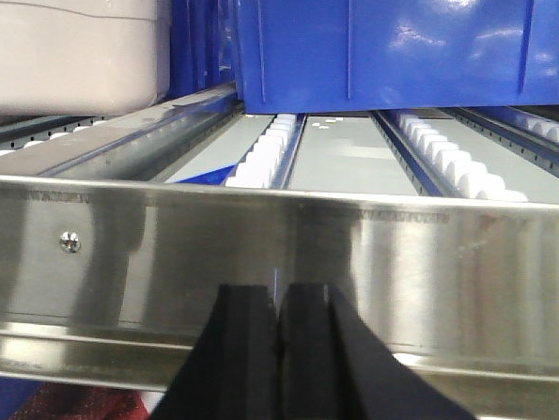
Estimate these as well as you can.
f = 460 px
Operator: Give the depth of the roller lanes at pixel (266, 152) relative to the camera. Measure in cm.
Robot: 34.1 centimeters.
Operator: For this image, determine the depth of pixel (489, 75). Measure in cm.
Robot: 52.5 centimeters.
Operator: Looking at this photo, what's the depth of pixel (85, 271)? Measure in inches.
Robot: 6.9 inches.
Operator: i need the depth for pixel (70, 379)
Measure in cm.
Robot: 20.0 centimeters.
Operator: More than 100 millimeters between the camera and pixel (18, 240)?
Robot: Yes.
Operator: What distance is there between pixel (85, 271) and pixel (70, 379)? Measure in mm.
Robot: 56 millimeters.
